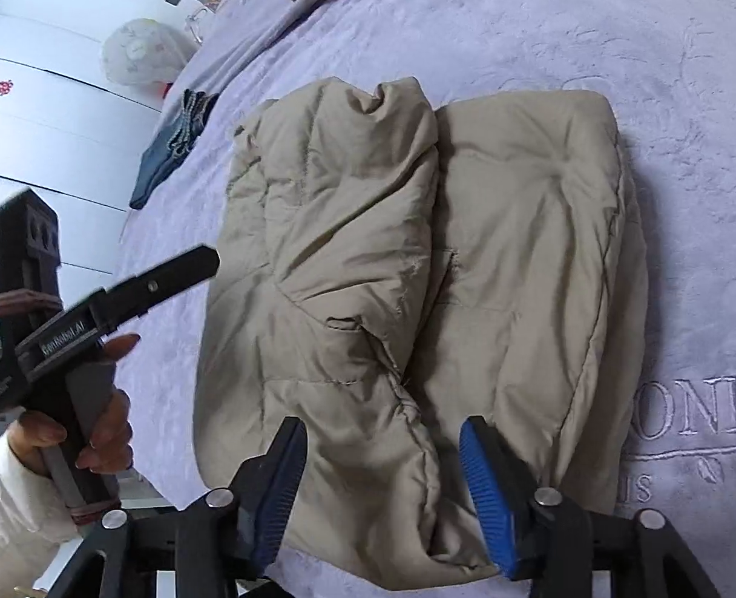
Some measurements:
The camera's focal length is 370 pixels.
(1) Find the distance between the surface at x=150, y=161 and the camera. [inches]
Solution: Approximately 38.0 in
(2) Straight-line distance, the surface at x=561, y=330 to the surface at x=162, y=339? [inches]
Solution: Approximately 25.8 in
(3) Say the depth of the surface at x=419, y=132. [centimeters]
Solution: Approximately 16.0 cm
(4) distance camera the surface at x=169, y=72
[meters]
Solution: Approximately 1.765 m
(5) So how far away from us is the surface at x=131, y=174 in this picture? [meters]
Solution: Approximately 1.830 m
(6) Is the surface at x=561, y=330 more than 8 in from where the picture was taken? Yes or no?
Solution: No
